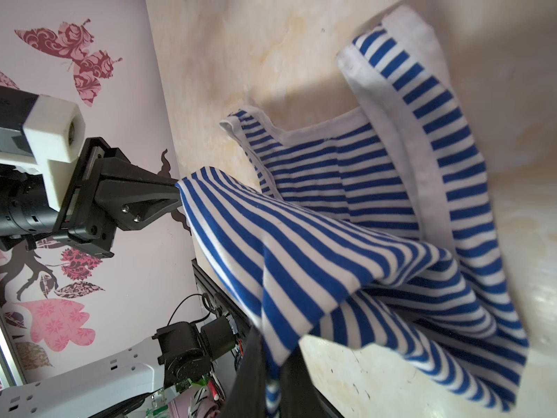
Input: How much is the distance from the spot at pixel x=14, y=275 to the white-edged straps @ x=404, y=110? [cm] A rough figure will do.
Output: 80
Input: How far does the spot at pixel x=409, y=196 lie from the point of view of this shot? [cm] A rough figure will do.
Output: 14
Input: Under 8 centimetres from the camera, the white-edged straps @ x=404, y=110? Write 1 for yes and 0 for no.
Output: 0
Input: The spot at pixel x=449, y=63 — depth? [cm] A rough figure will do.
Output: 12
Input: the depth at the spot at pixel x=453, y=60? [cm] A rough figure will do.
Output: 11
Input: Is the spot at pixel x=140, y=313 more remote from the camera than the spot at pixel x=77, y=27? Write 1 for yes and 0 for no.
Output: 1
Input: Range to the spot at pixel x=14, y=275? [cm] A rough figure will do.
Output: 52
